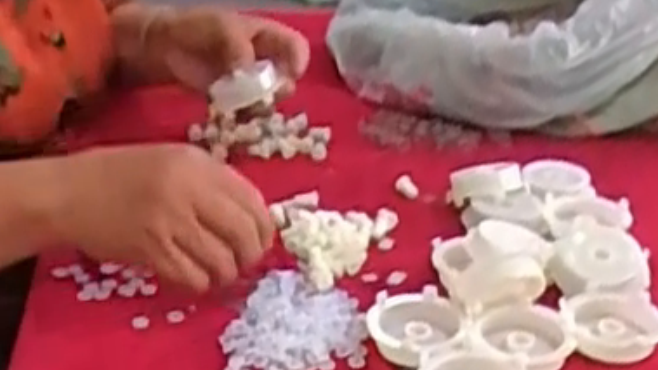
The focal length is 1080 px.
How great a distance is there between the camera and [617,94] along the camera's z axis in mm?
882

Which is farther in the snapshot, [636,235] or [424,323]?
[636,235]

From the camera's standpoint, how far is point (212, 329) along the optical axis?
61.6 cm

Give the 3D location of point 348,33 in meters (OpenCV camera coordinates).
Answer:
(0.018, -0.142, 1.011)

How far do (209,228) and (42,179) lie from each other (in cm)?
9.7

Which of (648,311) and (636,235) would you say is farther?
(636,235)

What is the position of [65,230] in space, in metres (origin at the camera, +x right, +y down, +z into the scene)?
(-0.146, 0.025, 0.596)

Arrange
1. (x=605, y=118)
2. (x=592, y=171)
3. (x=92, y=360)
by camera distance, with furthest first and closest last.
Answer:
(x=605, y=118) → (x=592, y=171) → (x=92, y=360)

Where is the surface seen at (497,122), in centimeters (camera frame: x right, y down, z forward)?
(13.4, -5.0, 85.8)

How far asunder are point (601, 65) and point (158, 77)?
353 millimetres

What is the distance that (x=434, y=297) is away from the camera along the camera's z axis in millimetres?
626

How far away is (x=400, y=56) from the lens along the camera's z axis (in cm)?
94.4

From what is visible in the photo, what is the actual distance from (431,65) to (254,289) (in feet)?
1.18

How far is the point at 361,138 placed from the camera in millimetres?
879

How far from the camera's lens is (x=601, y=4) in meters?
0.87

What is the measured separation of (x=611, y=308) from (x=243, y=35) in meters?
0.34

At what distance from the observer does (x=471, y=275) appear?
0.61m

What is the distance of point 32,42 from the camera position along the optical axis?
797 mm

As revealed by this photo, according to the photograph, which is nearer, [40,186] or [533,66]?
[40,186]

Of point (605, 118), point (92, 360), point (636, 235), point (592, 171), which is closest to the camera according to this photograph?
point (92, 360)

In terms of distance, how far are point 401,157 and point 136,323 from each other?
298mm

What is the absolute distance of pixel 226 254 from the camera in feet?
2.03

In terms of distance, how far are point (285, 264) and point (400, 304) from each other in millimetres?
87
